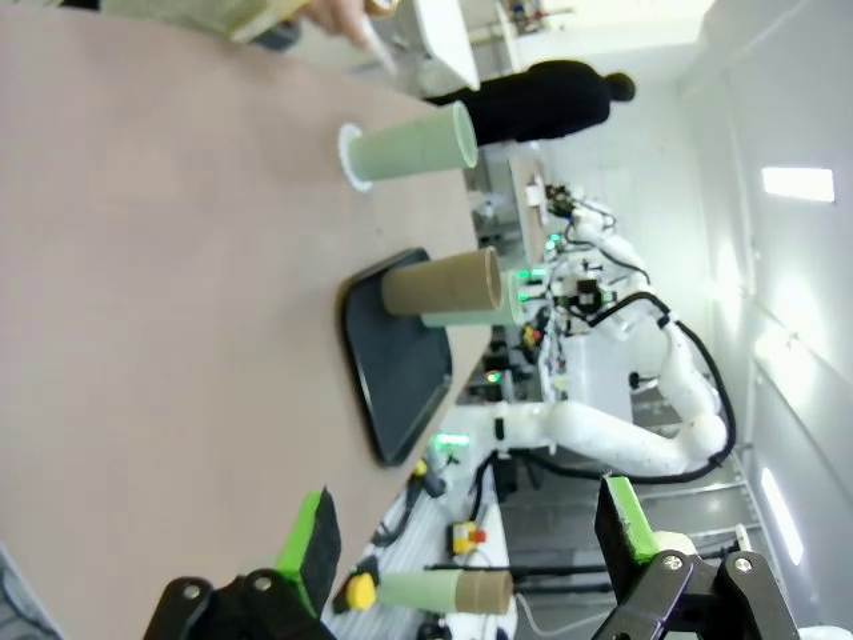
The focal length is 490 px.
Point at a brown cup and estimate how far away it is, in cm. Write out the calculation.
Location: (457, 283)
Endpoints: (383, 286), (500, 278)
Span in the image = sqrt((500 - 383)^2 + (286 - 278)^2) = 117 px
True span ≈ 16.6 cm
Distance from the camera = focal length * true span / span in the image = 490 * 16.6 / 117 = 69.5 cm
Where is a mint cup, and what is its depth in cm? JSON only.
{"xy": [440, 140], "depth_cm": 58.0}
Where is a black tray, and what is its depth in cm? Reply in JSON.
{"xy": [401, 363], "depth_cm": 72.7}
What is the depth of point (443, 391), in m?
0.864
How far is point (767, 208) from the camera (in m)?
3.198
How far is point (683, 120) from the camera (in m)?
4.579
